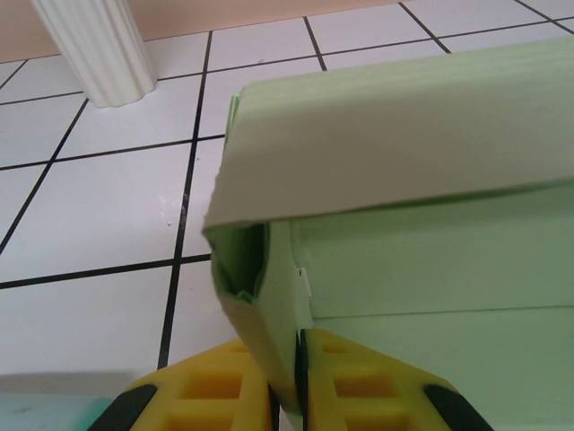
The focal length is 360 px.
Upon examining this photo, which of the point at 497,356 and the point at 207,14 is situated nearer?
the point at 497,356

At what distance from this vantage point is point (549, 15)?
0.306 metres

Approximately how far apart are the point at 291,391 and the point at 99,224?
164 millimetres

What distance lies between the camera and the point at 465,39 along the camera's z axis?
29.4 centimetres

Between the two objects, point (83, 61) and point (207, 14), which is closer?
point (83, 61)

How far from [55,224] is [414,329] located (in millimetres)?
192

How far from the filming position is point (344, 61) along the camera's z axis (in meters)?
0.292

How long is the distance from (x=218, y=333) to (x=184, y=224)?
0.216 ft

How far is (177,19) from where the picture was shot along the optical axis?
1.285ft

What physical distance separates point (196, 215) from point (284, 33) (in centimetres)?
24.1

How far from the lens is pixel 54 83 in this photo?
32.6 centimetres

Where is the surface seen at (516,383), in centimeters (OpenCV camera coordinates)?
(7.7, 5.5, 11.7)

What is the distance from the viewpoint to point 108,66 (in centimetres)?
26.0

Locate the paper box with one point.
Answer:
(404, 162)

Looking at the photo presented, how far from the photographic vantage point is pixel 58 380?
136mm

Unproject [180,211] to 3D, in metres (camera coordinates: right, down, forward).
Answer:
(-0.057, -0.003, 0.192)

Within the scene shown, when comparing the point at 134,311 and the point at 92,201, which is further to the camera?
the point at 92,201

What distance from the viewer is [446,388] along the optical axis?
0.063m
